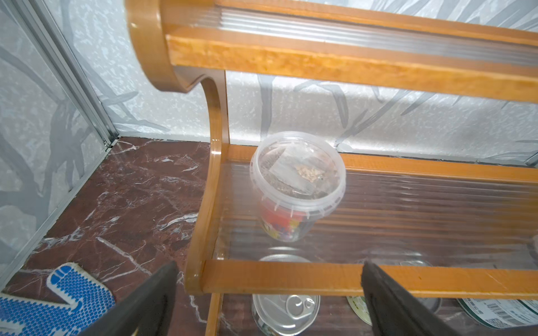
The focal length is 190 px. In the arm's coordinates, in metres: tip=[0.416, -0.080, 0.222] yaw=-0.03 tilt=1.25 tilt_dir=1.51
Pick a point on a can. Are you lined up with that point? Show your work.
Can: pixel (284, 314)
Spot straight below the gripper: (251, 329)
Gap right in the picture ≈ 0.031 m
Gap up in the picture ≈ 0.005 m
Picture right, in the arm's axes = (cos(yaw), sin(yaw)) = (cos(-0.03), sin(-0.03)) = (1.000, -0.030)
Picture up, in the arm's axes = (-sin(yaw), cos(yaw)) = (0.030, 1.000)
Move = gap right × picture right + gap up × picture up = 0.031 × (1.000, -0.030) + 0.005 × (0.030, 1.000) = (0.031, 0.004) m
Goal = tip + move = (0.416, -0.080) + (0.031, 0.004) = (0.447, -0.076) m
Distance to move = √(0.031² + 0.004²) = 0.031 m
Lined up (within 0.02 m)? 0.031 ≥ 0.02, so no
